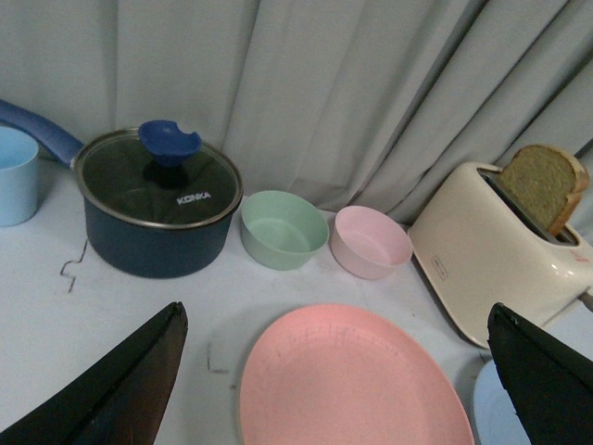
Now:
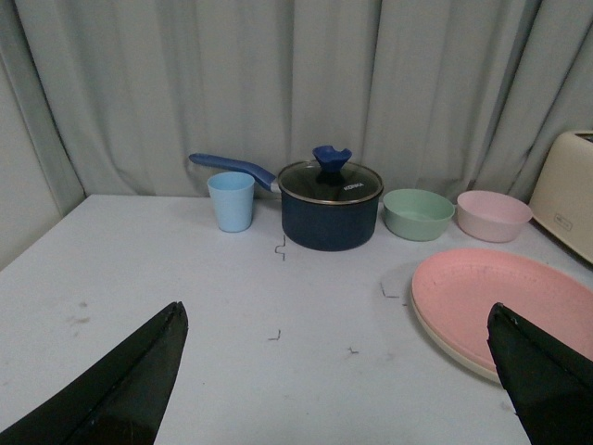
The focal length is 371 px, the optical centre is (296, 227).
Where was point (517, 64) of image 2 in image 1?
[442, 68]
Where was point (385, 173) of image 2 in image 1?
[254, 166]
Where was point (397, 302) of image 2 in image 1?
[223, 382]
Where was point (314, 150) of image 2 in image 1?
[146, 126]
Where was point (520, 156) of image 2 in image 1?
[415, 176]
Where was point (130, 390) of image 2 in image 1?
on the gripper
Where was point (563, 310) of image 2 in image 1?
[418, 400]
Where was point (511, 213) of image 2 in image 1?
[391, 245]
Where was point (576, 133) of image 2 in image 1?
[477, 167]
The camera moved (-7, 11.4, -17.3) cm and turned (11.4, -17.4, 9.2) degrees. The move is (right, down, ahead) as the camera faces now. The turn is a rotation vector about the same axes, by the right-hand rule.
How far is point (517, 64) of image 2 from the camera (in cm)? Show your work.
Same point in image 1: (442, 68)
Lens distortion: small
Without the rotation = (442, 68) rotated by (-11.4, 17.4, -9.2) degrees = (550, 98)
Disparity in y = 98 - 64 = 34 px
Pixels from centre = 98 - 227 = -129 px
Depth = (focal length × move down - pixels from centre × move ahead) / disparity = (371 × 11.4 - (-129) × (-17.3)) / 34 = (4229.4 - 2231.7) / 34 = 1997.7 / 34 = 58.8 cm
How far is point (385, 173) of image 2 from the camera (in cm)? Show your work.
Same point in image 1: (254, 166)
Lens distortion: small
Without the rotation = (254, 166) rotated by (-11.4, 17.4, -9.2) degrees = (364, 239)
Disparity in y = 239 - 173 = 66 px
Pixels from centre = 239 - 227 = 12 px
Depth = (focal length × move down - pixels from centre × move ahead) / disparity = (371 × 11.4 - 12 × (-17.3)) / 66 = (4229.4 - (-207.6)) / 66 = 4437 / 66 = 67.2 cm
